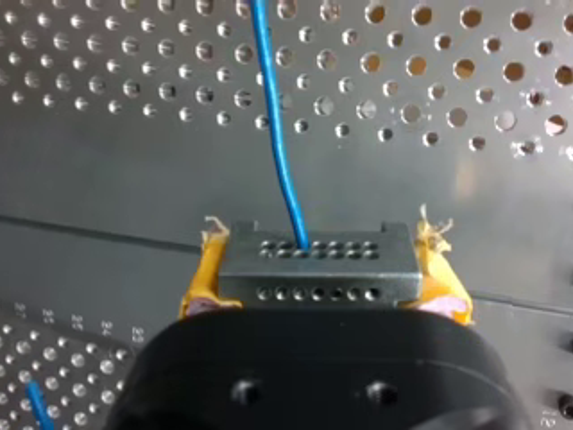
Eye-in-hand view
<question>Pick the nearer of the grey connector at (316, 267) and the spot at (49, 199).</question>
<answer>The grey connector at (316, 267)</answer>
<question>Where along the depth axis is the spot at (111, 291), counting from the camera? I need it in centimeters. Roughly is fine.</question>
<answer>31 centimeters</answer>
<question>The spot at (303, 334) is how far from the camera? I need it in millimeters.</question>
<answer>83 millimeters</answer>
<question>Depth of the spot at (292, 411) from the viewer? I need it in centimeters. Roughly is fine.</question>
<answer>7 centimeters</answer>
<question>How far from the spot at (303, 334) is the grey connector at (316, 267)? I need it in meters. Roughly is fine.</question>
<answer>0.03 meters</answer>
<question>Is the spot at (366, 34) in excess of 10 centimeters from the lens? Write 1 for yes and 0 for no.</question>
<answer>1</answer>
